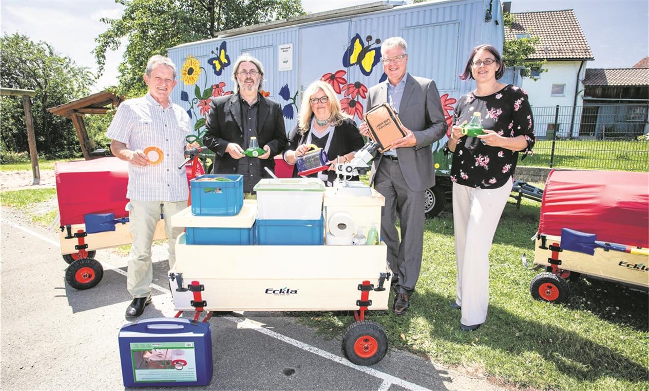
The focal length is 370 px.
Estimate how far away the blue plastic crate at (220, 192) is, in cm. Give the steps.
Edges: (190, 195), (243, 195)
True span ≈ 32.8 cm
Span in pixels = 243 − 190 = 53 px
Depth = focal length × true span ÷ span in pixels = 370 × 32.8 ÷ 53 = 229.0 cm
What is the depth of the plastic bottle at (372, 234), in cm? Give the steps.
Edges: (373, 223), (373, 245)
True span ≈ 14.0 cm
Span in pixels = 245 − 223 = 22 px
Depth = focal length × true span ÷ span in pixels = 370 × 14.0 ÷ 22 = 235.5 cm
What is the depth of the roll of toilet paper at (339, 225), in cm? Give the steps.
Edges: (327, 224), (355, 224)
True span ≈ 17.2 cm
Span in pixels = 355 − 327 = 28 px
Depth = focal length × true span ÷ span in pixels = 370 × 17.2 ÷ 28 = 227.3 cm
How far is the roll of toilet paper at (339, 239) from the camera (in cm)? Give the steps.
Edges: (325, 239), (353, 241)
True span ≈ 17.1 cm
Span in pixels = √((353 − 325)² + (241 − 239)²) = 28 px
Depth = focal length × true span ÷ span in pixels = 370 × 17.1 ÷ 28 = 226.0 cm
